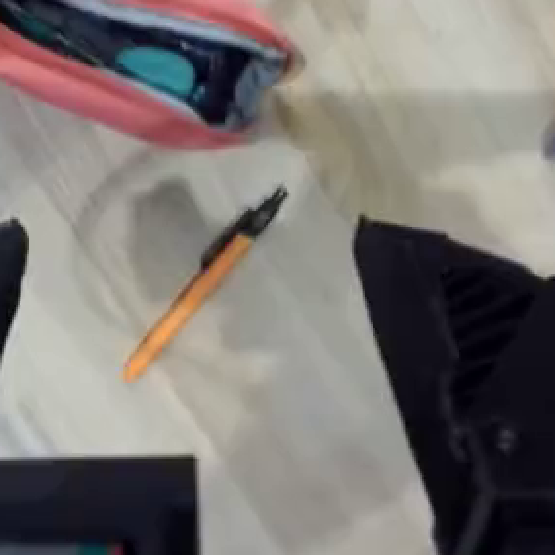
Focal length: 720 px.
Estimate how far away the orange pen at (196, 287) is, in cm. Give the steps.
Physical size ≈ 14.1 cm
Edge pixels: (126, 372), (281, 186)
Apparent size = √((281 - 126)² + (372 - 186)²) = 242 px
Depth = focal length · physical size / apparent size = 720 · 14.1 / 242 = 42.0 cm
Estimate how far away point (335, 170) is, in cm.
39.8
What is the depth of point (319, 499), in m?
0.427
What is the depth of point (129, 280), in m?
0.418
